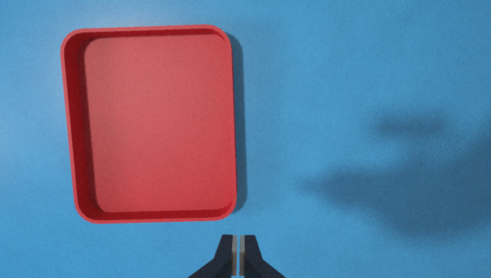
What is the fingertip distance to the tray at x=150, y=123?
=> 24.6 cm
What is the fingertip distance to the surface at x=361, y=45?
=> 28.1 cm
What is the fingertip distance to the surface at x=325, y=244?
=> 26.2 cm
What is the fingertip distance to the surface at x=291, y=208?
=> 23.8 cm
